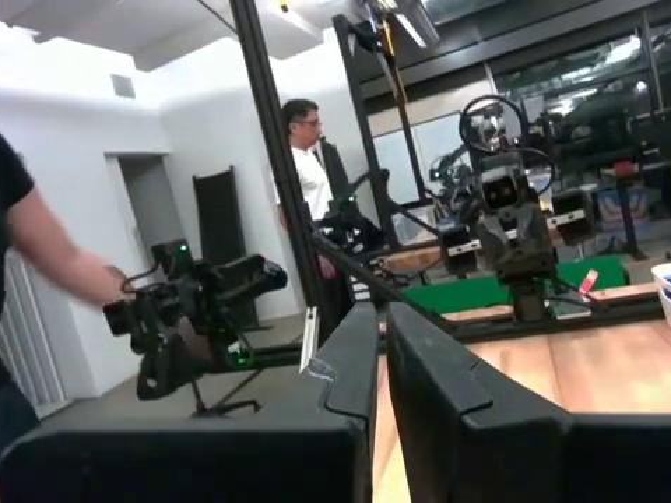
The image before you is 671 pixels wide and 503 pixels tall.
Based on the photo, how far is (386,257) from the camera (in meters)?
2.112

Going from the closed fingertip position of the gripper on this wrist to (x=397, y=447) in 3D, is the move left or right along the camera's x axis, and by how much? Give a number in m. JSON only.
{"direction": "right", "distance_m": 0.057}

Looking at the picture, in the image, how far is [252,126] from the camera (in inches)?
181.23

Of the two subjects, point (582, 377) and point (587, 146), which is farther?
point (587, 146)

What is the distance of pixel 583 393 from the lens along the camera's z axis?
0.515 meters

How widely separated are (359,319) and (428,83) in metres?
4.937

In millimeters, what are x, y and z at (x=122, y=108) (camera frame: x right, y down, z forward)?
(-2201, -1481, 4716)

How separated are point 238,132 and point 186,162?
684mm

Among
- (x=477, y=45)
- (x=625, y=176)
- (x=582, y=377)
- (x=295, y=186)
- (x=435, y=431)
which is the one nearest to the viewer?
(x=435, y=431)

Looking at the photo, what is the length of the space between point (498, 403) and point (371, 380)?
1.9cm

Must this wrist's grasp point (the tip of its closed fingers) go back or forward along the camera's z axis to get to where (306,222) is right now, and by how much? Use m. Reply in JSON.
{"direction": "forward", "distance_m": 0.713}

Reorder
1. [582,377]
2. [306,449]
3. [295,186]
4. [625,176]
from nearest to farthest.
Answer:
[306,449], [582,377], [295,186], [625,176]

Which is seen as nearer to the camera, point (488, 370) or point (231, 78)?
point (488, 370)

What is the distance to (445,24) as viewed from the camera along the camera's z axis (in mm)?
4490

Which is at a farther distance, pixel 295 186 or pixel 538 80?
pixel 538 80

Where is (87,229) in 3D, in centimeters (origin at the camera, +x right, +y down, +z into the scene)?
(-225.6, -19.7, 416.6)

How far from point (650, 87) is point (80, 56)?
536.9 centimetres

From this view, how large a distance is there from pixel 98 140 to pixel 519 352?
15.471 ft

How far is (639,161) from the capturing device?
13.261ft

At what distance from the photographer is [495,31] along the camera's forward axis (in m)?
4.354

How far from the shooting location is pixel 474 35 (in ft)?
14.488

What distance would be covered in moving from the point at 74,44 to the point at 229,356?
15.729ft

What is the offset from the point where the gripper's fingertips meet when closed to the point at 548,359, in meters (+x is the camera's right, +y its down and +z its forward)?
(0.284, 0.133, 0.514)

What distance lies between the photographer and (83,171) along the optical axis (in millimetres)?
4238

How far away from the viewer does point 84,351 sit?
152.47 inches

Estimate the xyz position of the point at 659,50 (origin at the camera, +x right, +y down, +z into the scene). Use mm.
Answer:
(2906, -1800, 3954)

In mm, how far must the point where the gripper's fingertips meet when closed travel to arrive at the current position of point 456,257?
519
